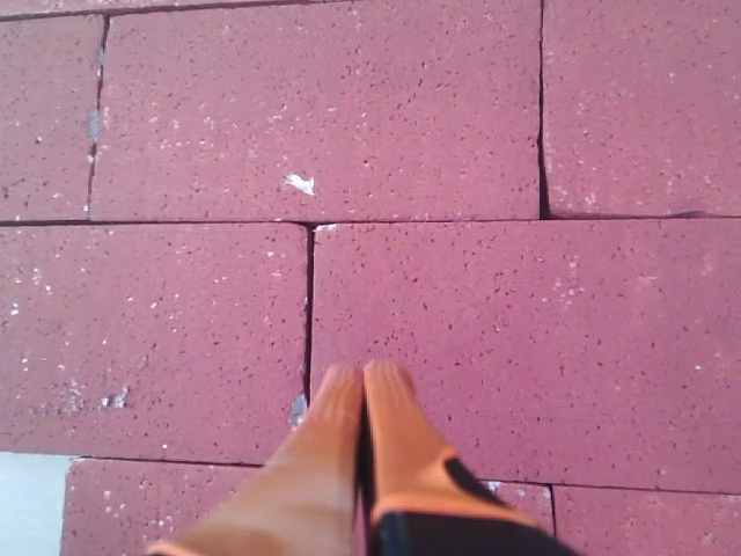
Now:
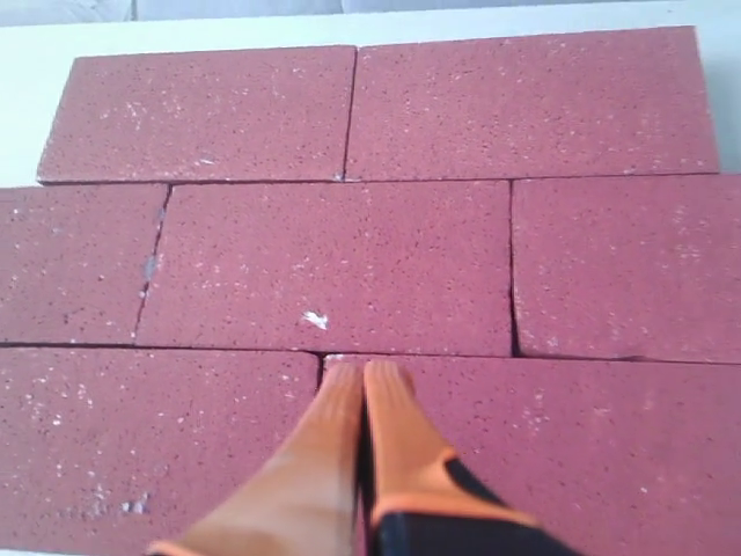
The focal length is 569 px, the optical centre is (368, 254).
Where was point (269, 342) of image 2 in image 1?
[247, 212]
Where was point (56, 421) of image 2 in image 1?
[13, 310]
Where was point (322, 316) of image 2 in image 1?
[308, 179]
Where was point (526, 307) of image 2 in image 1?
[558, 157]
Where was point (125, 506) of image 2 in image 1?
[104, 401]
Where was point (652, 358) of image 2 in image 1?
[714, 213]
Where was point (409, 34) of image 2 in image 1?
out of view
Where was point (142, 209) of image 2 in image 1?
[77, 49]
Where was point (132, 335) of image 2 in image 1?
[85, 208]
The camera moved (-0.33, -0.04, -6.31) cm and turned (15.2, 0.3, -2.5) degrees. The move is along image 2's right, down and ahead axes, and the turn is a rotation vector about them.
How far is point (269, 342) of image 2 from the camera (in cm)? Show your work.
Match in image 1: (247, 212)
Lens distortion: small
Corrected for the turn = (247, 212) rotated by (-15.2, -0.3, 2.5) degrees = (241, 359)
Disparity in x = 241 - 269 = -28 px
Pixels from centre = 241 - 368 = -127 px
Depth = (focal length * move right - pixels from centre * move ahead) / disparity = (569 * (-0.33) - (-127) * (-6.31)) / (-28) = (-187.77 - 801.37) / (-28) = -989.14 / (-28) = 35.3 cm
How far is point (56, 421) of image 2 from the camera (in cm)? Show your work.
Match in image 1: (13, 310)
Lens distortion: small
Corrected for the turn = (13, 310) rotated by (-15.2, -0.3, 2.5) degrees = (-19, 454)
Disparity in x = -19 - 56 = -75 px
Pixels from centre = -19 - 368 = -387 px
Depth = (focal length * move right - pixels from centre * move ahead) / disparity = (569 * (-0.33) - (-387) * (-6.31)) / (-75) = (-187.77 - 2441.97) / (-75) = -2629.74 / (-75) = 35.1 cm
